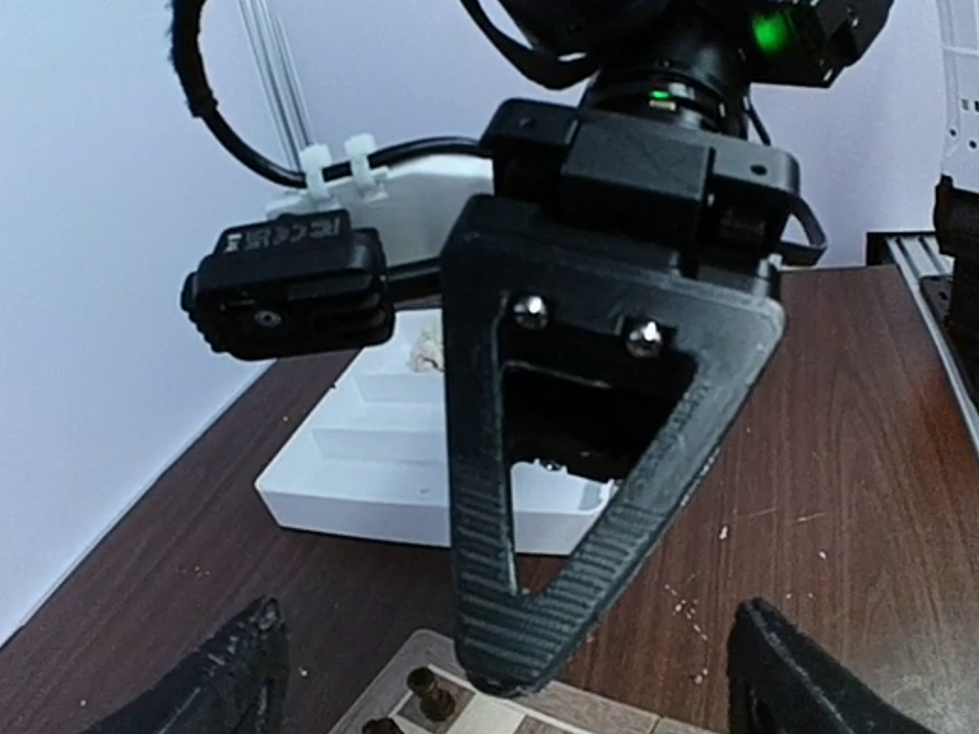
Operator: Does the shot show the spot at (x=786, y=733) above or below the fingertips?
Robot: below
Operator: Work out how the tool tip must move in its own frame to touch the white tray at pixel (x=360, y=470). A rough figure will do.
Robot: 12 centimeters to the left, 24 centimeters down, 33 centimeters forward
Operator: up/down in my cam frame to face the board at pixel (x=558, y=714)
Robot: down
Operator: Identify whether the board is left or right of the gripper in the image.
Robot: right
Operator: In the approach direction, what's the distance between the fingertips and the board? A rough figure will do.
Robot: about 9 centimeters
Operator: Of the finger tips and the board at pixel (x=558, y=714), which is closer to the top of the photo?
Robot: the finger tips
